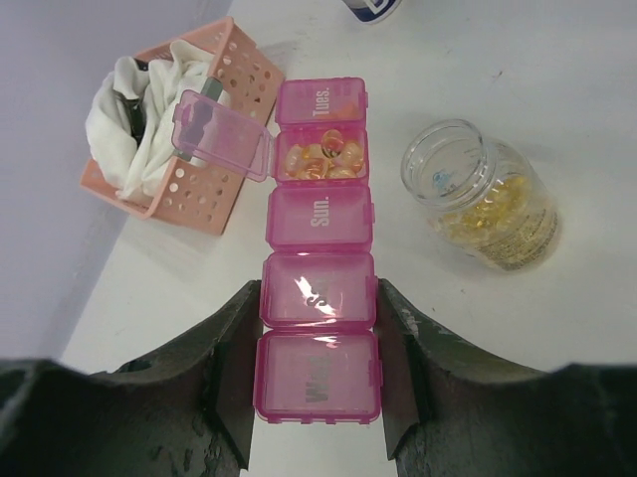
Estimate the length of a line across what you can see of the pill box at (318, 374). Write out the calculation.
Actual size ≈ 2.6 cm
Endpoints: (318, 333), (318, 420)
Size in the image = 420 - 333 = 87 px
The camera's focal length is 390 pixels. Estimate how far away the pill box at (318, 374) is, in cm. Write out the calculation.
Distance from the camera = focal length × actual size / size in the image = 390 × 2.6 / 87 = 11.7 cm
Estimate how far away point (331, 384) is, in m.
0.119
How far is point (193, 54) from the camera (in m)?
0.439
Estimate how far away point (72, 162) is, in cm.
56.7
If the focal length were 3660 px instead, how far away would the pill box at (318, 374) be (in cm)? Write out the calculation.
Distance from the camera = focal length × actual size / size in the image = 3660 × 2.6 / 87 = 109.4 cm
